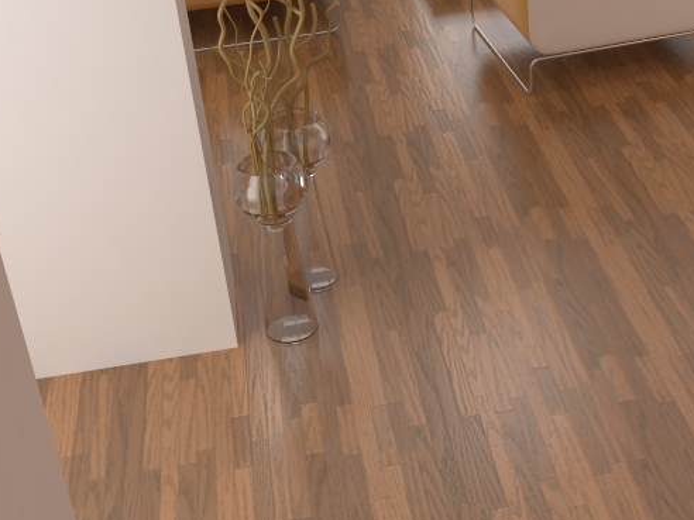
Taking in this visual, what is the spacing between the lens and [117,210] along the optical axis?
3.28 meters

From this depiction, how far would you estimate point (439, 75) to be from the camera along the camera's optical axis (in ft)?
16.2

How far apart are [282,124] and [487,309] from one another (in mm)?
791

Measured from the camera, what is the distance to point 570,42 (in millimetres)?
4567

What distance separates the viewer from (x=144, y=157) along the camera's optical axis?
3.20 meters

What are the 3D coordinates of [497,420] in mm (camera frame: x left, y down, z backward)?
(-379, 403, -3165)

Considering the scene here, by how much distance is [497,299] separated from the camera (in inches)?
142

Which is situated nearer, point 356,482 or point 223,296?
point 356,482

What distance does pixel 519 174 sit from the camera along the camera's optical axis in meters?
4.20

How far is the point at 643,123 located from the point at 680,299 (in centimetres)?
109

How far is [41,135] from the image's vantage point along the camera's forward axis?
3142 millimetres

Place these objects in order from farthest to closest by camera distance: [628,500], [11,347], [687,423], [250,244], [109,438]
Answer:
[250,244] > [109,438] > [687,423] > [628,500] > [11,347]

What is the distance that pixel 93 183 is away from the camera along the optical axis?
10.6 feet

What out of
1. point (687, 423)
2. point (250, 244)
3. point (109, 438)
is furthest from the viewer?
point (250, 244)

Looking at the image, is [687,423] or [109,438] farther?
[109,438]

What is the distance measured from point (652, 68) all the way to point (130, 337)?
2400 mm

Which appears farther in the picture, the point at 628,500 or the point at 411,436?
the point at 411,436

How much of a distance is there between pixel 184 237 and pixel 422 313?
722 mm

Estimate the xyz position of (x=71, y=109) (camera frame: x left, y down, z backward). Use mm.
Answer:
(677, -373, -3112)

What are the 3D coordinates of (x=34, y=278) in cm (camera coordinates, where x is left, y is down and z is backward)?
(82, 4, -336)

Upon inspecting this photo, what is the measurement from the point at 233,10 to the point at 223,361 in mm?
2664

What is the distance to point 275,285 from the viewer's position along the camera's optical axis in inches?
136

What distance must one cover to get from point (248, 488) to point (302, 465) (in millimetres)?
141
